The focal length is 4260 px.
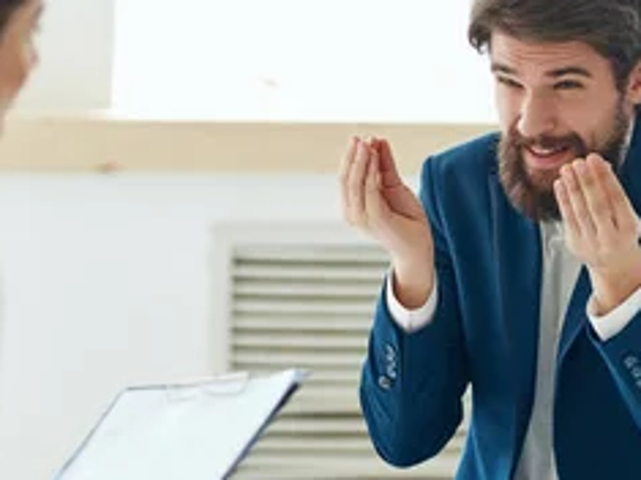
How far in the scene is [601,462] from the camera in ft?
13.7

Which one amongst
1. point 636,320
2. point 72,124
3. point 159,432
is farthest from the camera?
point 72,124

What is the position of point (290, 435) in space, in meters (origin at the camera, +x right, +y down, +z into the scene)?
(-0.05, 0.31, 6.86)

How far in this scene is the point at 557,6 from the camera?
4157 mm

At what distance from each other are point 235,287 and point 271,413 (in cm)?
357

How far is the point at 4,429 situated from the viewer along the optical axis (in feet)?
22.1

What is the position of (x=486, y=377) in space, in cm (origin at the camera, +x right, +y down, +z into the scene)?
(17, 14, 434)

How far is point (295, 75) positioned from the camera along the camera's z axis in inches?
280

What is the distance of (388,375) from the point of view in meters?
4.35

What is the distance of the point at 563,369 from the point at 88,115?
248 cm

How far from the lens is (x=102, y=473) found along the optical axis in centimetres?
331

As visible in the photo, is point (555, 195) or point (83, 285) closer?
point (555, 195)

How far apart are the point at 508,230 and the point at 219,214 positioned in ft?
7.99

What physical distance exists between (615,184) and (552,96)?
1.06ft

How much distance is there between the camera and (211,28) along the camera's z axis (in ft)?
23.1

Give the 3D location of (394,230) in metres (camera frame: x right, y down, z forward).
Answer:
(0.07, -0.01, 4.24)

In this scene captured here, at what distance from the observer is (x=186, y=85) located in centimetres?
705

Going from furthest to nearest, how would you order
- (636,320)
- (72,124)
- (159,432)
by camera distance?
(72,124), (636,320), (159,432)

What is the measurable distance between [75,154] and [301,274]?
480 millimetres

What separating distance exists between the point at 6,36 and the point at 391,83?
13.9 ft

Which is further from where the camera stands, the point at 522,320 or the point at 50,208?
the point at 50,208

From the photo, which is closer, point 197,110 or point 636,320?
point 636,320

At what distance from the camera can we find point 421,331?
170 inches
